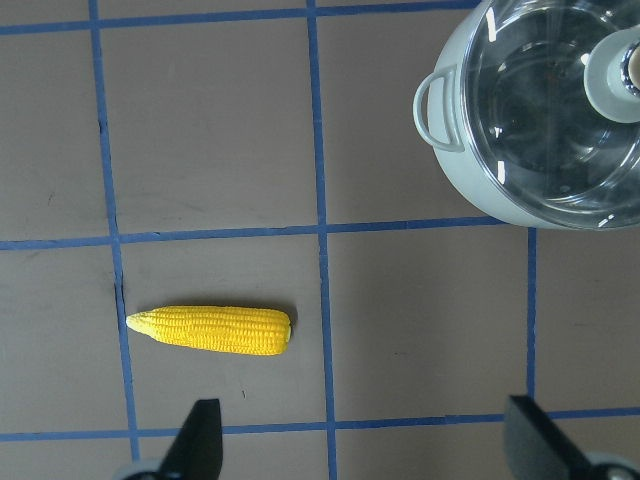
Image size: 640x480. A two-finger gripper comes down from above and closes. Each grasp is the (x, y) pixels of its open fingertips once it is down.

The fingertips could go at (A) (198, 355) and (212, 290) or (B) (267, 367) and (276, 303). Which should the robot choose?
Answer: A

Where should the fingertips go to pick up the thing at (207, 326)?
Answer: [[210, 352], [211, 295]]

